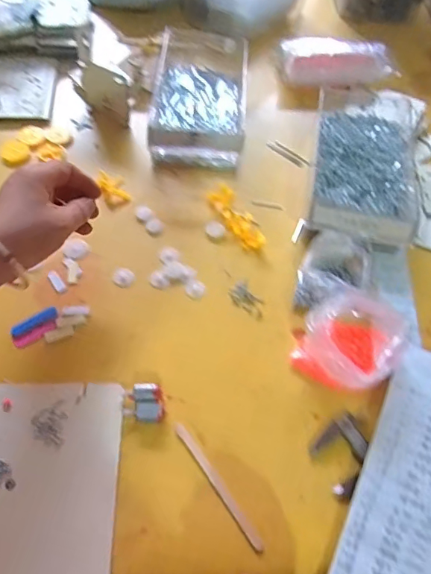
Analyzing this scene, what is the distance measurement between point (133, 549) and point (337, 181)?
1.511 ft

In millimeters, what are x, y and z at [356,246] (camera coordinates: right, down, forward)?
(160, -46, 517)

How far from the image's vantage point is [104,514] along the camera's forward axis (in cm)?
37.8

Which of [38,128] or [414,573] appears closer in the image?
[414,573]

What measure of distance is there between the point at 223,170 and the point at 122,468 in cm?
40.8

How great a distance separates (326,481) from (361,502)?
0.105 ft

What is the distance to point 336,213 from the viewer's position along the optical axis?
0.52 meters

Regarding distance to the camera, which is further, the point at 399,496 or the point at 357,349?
the point at 357,349

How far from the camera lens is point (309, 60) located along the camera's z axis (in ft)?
2.34

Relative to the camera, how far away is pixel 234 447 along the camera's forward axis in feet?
1.37

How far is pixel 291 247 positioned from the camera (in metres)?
0.55

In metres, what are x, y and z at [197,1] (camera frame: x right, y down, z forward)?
(-0.033, -0.509, 0.807)

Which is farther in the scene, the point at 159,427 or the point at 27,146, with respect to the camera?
the point at 27,146

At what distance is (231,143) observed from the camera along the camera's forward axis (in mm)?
565

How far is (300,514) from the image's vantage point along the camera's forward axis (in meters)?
0.39

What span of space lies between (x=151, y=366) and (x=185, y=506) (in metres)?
0.13

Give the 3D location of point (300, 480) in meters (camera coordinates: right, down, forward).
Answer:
(0.076, 0.173, 0.405)

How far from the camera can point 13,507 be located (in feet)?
1.25

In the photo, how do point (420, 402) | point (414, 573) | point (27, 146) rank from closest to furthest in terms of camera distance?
point (414, 573)
point (420, 402)
point (27, 146)

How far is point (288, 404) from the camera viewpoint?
0.44m

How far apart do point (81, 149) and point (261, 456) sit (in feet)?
1.55

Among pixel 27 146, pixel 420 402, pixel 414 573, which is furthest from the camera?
pixel 27 146

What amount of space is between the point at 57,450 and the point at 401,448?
309 mm
